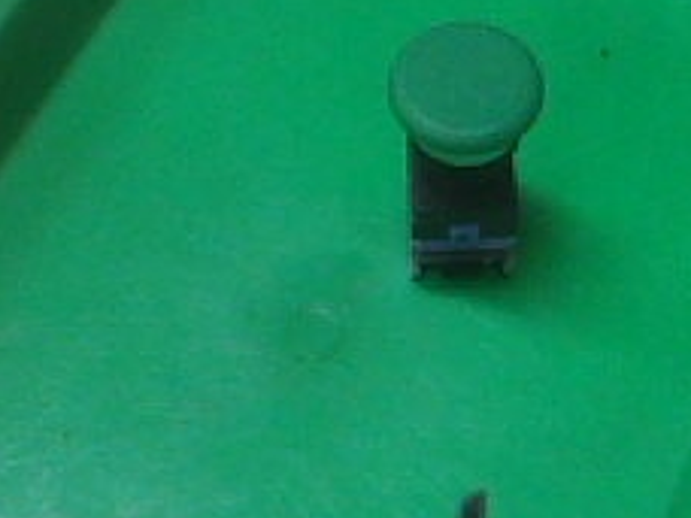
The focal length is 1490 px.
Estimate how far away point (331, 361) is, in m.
0.410
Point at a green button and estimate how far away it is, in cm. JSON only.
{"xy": [468, 89], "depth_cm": 36.1}
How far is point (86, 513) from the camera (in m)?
0.388
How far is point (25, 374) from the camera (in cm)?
40.6
